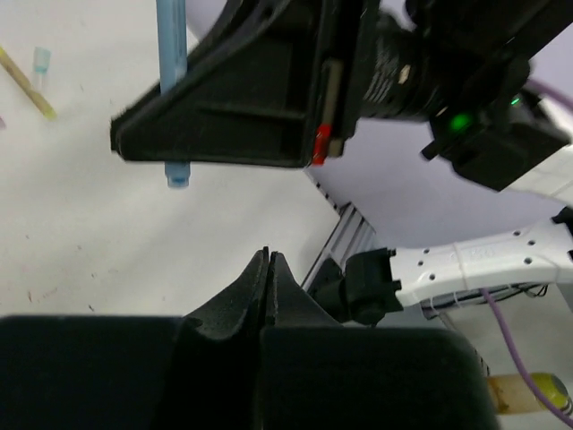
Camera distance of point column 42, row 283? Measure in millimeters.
It's about 320 mm away.
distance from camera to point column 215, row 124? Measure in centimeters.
It's about 15.0 cm away.
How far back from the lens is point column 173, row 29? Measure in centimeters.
13.2 cm.
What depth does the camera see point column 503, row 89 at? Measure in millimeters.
Looks like 203 mm.
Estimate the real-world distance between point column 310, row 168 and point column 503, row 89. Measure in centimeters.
56.2 cm
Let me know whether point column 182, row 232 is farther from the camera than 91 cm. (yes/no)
no
